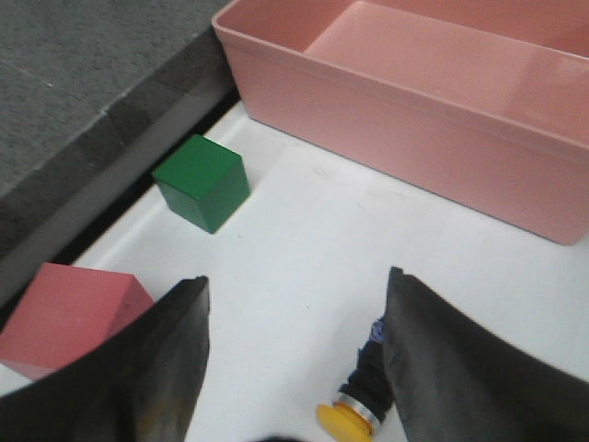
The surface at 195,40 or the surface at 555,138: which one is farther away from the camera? surface at 195,40
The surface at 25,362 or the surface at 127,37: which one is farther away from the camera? surface at 127,37
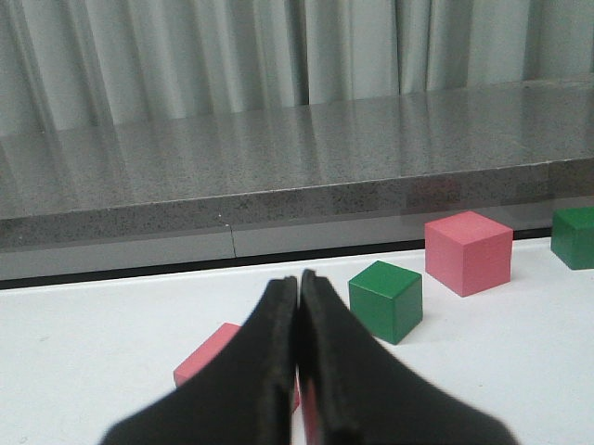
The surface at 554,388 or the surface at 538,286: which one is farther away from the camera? surface at 538,286
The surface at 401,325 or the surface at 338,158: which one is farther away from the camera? surface at 338,158
